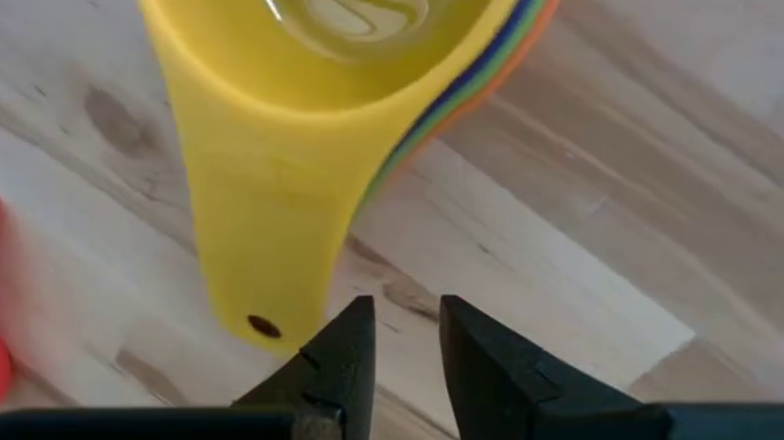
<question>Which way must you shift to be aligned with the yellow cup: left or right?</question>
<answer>left</answer>
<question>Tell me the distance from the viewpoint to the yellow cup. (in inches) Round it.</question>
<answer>about 3 in</answer>
